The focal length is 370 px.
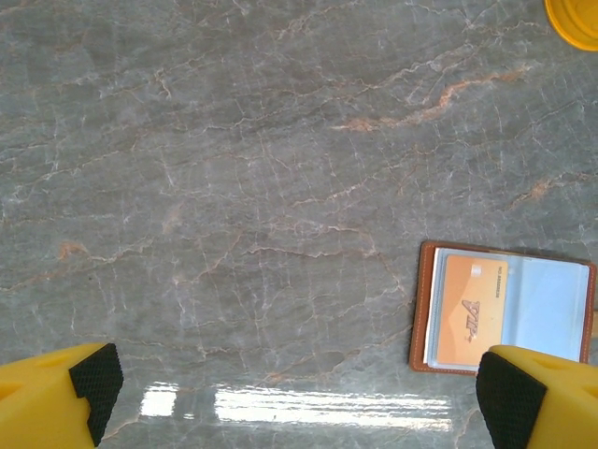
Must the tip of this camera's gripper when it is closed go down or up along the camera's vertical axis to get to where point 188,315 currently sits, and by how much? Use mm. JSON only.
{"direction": "down", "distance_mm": 33}

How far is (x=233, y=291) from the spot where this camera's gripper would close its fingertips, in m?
0.194

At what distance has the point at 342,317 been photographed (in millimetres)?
291

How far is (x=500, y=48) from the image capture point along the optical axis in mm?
308

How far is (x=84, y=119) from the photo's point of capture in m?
0.268

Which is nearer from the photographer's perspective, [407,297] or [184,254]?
[184,254]

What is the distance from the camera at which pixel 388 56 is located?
0.296 m

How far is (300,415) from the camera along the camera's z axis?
0.287m

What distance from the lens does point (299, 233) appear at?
28.7cm

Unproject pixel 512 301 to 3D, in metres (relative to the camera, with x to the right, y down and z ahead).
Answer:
(0.178, 0.062, 0.298)

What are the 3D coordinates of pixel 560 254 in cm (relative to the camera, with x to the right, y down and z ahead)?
(23.0, 2.5, 31.5)

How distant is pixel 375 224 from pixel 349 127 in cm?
8.0

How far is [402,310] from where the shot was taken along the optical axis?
0.975 feet

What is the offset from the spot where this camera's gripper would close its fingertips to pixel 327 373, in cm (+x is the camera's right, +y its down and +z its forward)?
(2.5, 8.2, 19.6)

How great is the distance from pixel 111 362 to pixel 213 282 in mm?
189

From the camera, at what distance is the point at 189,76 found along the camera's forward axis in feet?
0.910

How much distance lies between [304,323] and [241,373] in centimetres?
6.1

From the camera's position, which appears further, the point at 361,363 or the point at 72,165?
the point at 361,363

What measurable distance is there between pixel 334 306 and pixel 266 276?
0.059 meters

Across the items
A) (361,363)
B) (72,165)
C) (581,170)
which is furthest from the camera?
(581,170)

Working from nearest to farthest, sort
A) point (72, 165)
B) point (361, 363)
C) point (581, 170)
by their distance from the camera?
point (72, 165) → point (361, 363) → point (581, 170)

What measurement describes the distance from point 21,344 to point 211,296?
0.456 feet

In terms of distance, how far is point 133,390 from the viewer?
272 mm

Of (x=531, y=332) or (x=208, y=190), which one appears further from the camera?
(x=531, y=332)

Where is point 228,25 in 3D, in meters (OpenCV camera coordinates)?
(-0.051, -0.154, 0.281)

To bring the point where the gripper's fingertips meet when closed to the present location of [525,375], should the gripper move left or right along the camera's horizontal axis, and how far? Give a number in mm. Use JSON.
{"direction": "right", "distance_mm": 47}
